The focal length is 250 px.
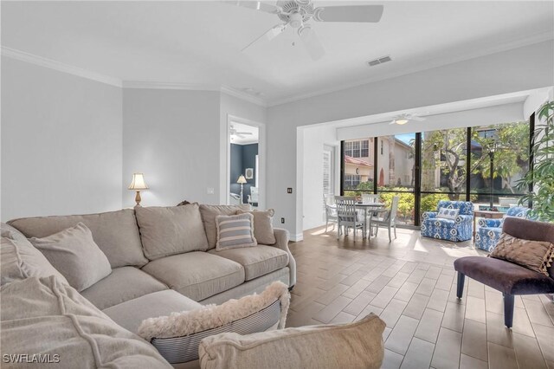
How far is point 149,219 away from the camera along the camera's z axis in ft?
7.83

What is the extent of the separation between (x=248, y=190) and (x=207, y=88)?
5991mm

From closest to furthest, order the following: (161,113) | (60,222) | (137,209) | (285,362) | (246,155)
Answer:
1. (285,362)
2. (60,222)
3. (137,209)
4. (161,113)
5. (246,155)

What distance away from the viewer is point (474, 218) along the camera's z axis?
535cm

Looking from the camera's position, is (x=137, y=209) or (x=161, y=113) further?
(x=161, y=113)

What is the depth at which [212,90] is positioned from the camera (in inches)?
180

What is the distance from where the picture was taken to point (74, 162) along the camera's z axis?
383 centimetres

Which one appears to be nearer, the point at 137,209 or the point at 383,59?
the point at 137,209

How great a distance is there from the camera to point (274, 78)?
14.1 feet

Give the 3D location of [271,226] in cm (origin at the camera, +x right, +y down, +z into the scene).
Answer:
(-7, 49, 296)

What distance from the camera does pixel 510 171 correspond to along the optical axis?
562 cm

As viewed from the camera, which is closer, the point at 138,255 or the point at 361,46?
the point at 138,255

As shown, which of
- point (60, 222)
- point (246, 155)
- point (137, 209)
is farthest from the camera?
point (246, 155)

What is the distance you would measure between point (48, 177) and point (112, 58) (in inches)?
75.2

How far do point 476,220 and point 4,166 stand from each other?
869cm

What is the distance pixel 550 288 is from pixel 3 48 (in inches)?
253

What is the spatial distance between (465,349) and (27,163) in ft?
17.1

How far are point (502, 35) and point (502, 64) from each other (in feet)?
1.28

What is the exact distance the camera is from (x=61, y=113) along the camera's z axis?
371cm

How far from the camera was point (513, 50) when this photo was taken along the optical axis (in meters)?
3.18

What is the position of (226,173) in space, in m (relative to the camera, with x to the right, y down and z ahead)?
(-0.94, -0.20, 4.68)

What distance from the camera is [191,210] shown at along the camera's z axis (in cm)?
271

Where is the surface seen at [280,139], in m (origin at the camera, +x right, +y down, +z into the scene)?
(0.08, -0.96, 5.47)
